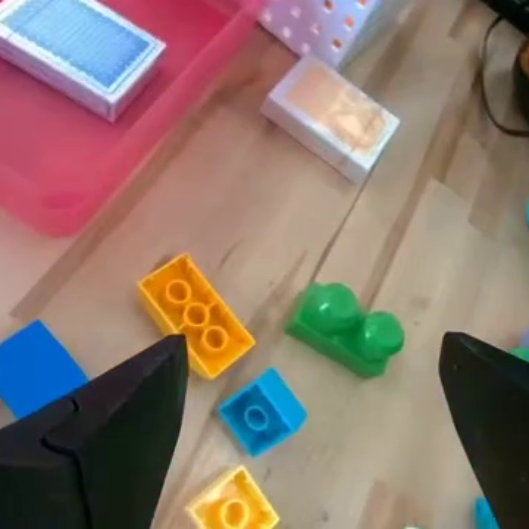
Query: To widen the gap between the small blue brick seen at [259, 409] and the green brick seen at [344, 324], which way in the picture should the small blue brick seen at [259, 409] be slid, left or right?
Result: Left
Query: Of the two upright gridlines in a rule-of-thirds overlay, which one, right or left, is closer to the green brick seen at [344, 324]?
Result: Right
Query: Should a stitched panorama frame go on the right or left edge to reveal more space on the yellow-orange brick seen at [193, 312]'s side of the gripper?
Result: Left
